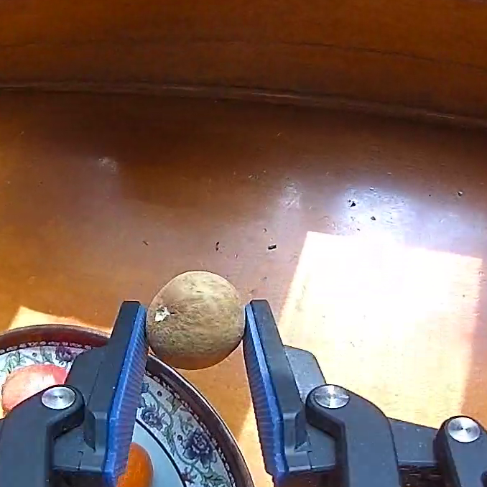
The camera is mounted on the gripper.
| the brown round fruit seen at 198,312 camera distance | 11 cm |
